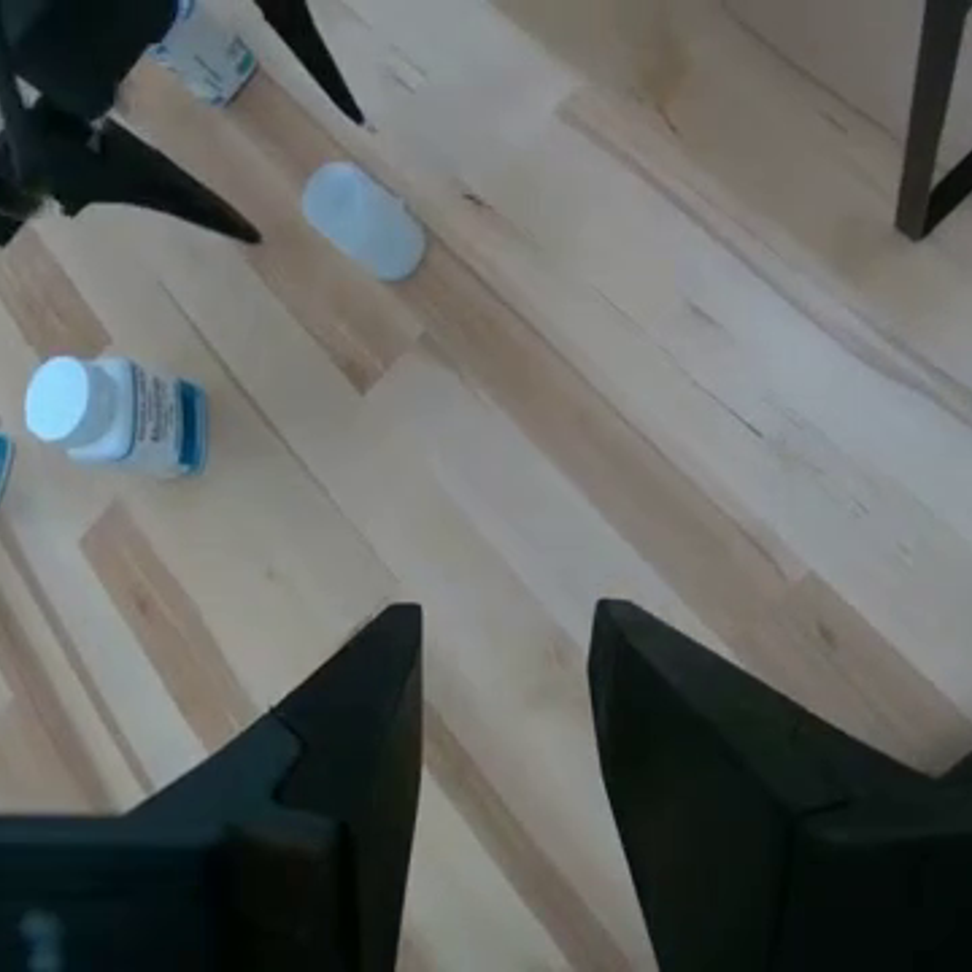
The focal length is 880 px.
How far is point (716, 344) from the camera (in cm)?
35.4
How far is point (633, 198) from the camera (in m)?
0.377
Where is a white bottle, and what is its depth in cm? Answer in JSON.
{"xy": [112, 409], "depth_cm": 39.5}
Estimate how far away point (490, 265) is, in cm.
40.1
